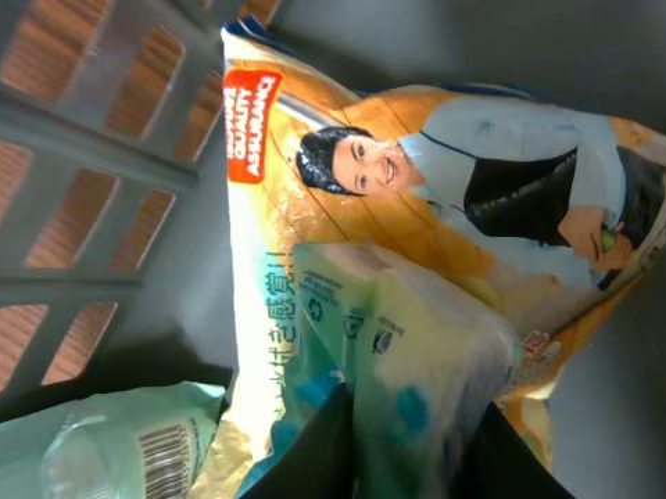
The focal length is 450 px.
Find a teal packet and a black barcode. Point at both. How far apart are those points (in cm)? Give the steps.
Teal packet: pixel (114, 444), depth ≈ 11.6 cm
Black barcode: pixel (164, 442), depth ≈ 12.7 cm
Offset across the image ≈ 0.9 cm
Depth offset = 12.7 - 11.6 = 1.1 cm
Straight-line distance = √(offset across the image² + depth offset²) = √(0.9² + 1.1²) = 1.4 cm
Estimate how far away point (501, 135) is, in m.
0.113
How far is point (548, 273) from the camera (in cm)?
11.4
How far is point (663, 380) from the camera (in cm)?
14.2
